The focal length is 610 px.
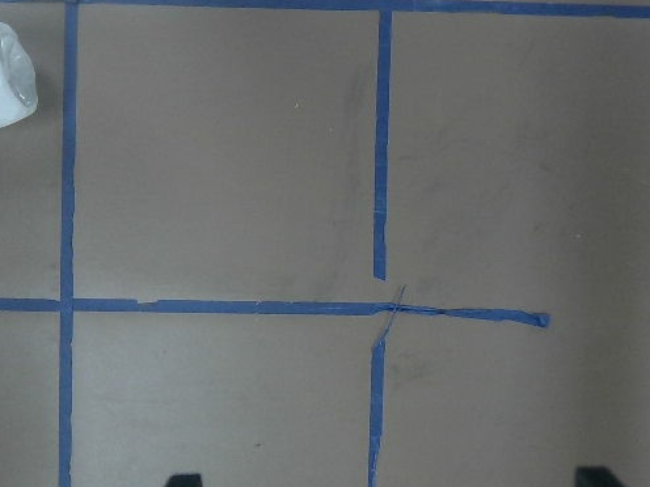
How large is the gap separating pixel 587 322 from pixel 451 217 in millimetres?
137

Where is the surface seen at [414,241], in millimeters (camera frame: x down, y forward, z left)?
(-1, 476, -70)

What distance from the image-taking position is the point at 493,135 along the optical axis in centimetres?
47.8

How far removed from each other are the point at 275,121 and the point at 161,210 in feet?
0.367

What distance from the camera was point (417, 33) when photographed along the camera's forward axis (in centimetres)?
48.0

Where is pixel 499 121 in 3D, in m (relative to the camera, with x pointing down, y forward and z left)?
(-0.096, 0.479, -0.137)

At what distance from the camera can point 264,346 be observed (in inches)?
18.63

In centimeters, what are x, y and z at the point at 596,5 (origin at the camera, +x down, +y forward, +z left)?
(-18.7, 48.0, -21.4)

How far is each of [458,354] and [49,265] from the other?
1.066 ft

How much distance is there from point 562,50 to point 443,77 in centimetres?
9.7

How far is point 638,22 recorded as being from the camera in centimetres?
48.1

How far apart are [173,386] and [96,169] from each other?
17.8cm

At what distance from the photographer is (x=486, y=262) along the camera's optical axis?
0.476 m

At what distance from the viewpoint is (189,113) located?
1.564 ft

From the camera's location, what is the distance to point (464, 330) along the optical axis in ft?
1.558

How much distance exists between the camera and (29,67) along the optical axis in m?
0.435

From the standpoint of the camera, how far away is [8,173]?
18.68 inches

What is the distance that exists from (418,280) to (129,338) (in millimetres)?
229
